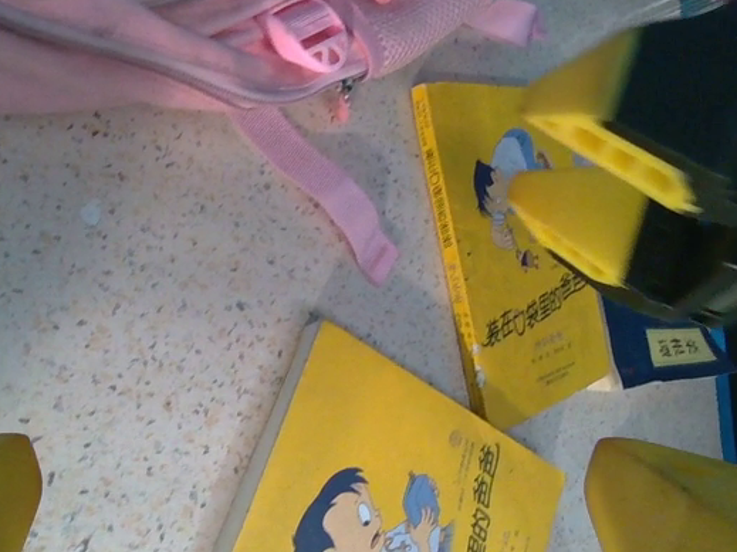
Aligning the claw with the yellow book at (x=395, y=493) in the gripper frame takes 4.1 cm to the right and 14.5 cm down.
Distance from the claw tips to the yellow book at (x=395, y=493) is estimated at 19.2 cm.
